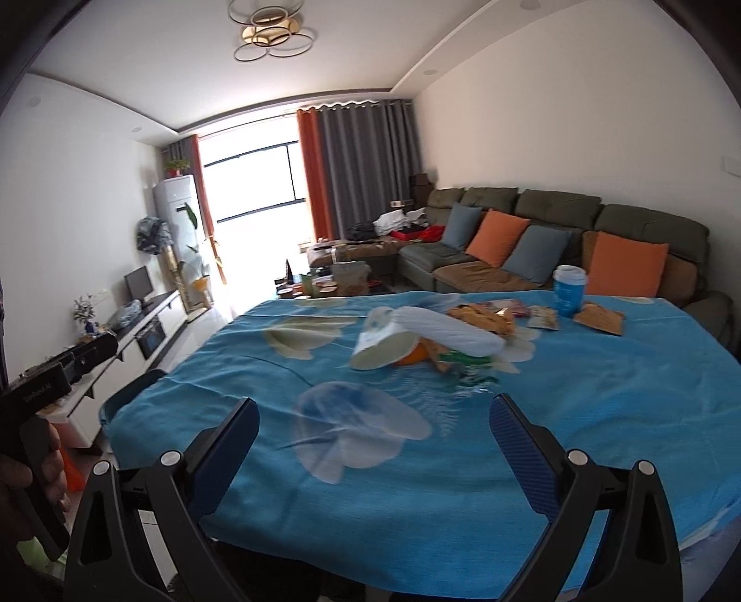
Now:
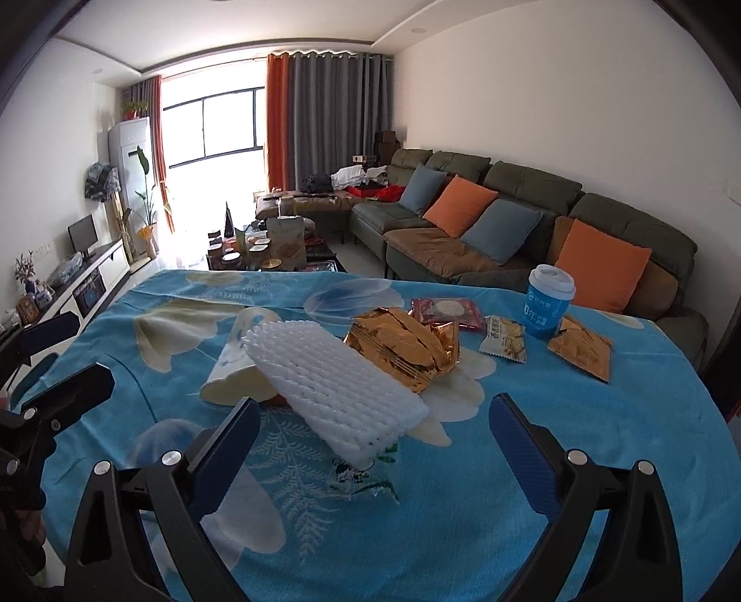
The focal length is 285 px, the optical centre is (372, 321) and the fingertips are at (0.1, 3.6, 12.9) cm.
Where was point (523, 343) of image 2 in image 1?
[556, 318]
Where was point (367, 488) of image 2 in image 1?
[480, 382]
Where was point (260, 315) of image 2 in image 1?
[389, 310]
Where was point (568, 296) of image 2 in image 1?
[581, 282]
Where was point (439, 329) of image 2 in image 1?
[500, 314]
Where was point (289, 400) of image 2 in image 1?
[435, 340]
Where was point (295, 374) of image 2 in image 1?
[438, 327]
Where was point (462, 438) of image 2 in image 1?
[527, 369]
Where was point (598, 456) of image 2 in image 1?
[616, 375]
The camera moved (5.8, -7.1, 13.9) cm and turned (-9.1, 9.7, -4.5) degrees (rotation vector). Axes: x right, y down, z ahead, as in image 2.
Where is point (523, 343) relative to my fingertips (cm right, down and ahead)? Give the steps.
Match in image 1: (556, 318)
Lens distortion: large, but it has little effect on this depth
Corrected for the turn = (556, 318) rotated by (9.1, -9.7, 4.5) degrees = (497, 286)
Shift in y = 286 - 343 = -57 px
Pixels from centre = 286 - 321 = -35 px
Depth = (focal length * move down - pixels from centre * move ahead) / shift = (285 * (-7.1) - (-35) * 13.9) / (-57) = (-2023.5 - (-486.5)) / (-57) = -1537 / (-57) = 27.0 cm
Right of the camera: about 15.8 cm
Down from the camera: about 2.4 cm
Offset = (right, down, depth) - fingertips = (15.8, 2.4, 27.0) - (0.1, 3.6, 12.9) = (15.7, -1.2, 14.1) cm
If I closed now, would that point be between the fingertips? no
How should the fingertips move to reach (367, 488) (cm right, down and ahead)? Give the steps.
Match in image 1: (480, 382)
Lens distortion: too large to triangulate
Depth: about 14.2 cm
Right of the camera: about -0.3 cm
Down from the camera: about 9.5 cm
Offset = (right, down, depth) - fingertips = (-0.3, 9.5, 14.2) - (0.1, 3.6, 12.9) = (-0.4, 5.9, 1.3) cm
If I closed now, would that point be between the fingertips? no
